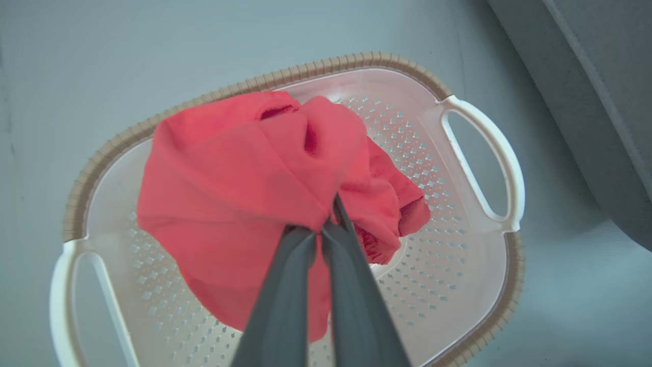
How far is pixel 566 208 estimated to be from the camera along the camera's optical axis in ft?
1.178

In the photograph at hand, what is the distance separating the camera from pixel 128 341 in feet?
0.507

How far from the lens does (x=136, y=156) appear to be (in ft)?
0.573

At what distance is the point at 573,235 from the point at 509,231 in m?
0.283

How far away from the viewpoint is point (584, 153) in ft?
1.037

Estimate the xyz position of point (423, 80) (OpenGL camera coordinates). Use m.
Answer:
(0.079, 0.078, -0.201)

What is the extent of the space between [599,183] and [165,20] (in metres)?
0.642

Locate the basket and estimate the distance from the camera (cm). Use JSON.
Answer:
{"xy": [461, 285], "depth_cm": 21.0}

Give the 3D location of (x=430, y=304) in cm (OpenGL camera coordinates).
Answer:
(9.2, -11.3, -21.7)

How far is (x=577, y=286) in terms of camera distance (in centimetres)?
33.7

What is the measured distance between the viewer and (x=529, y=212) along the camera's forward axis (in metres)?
0.353

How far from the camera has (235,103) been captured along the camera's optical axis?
15.7cm

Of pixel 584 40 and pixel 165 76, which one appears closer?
pixel 584 40

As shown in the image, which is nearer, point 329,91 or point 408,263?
point 329,91

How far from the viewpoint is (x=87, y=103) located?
1.049 ft

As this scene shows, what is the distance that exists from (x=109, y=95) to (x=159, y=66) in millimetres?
76

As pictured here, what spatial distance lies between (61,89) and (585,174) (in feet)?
2.388

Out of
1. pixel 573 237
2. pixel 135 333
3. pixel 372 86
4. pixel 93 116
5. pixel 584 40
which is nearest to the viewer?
pixel 135 333

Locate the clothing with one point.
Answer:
[229, 168]
